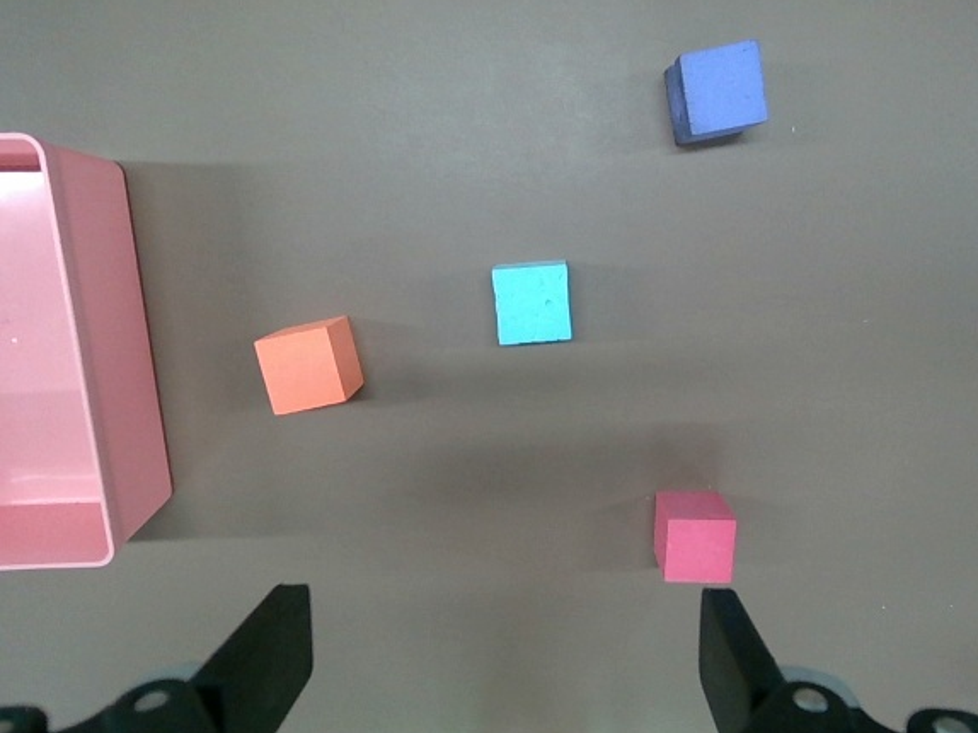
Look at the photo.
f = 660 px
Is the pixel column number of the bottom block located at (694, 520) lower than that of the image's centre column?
No.
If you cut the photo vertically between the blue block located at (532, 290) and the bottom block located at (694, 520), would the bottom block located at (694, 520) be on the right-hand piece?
Yes.
